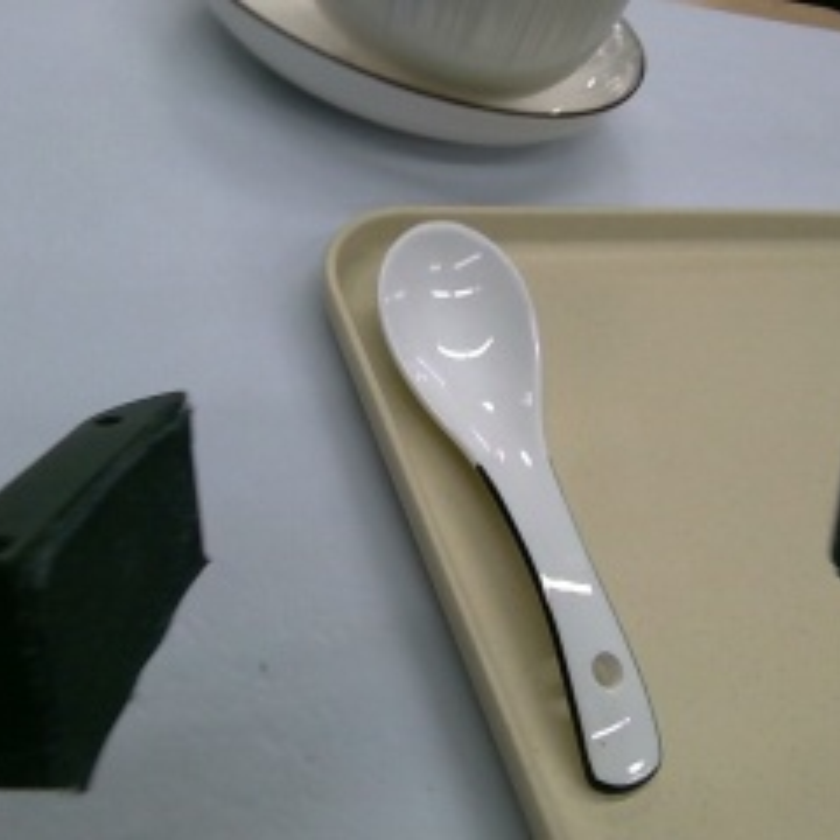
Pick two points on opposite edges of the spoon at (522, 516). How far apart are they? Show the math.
Physical size ~ 13.5 cm
Opposite edges: (426, 226), (613, 787)
Apparent size = sqrt((613 - 426)**2 + (787 - 226)**2) = 591 px
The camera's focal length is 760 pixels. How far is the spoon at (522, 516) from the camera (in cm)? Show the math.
Distance from the camera = focal length * physical size / apparent size = 760 * 13.5 / 591 = 17.4 cm
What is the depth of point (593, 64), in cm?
29.1
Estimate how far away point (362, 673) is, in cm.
14.5
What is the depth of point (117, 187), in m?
0.211
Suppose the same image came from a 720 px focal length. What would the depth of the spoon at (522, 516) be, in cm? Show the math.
Distance from the camera = focal length * physical size / apparent size = 720 * 13.5 / 591 = 16.4 cm
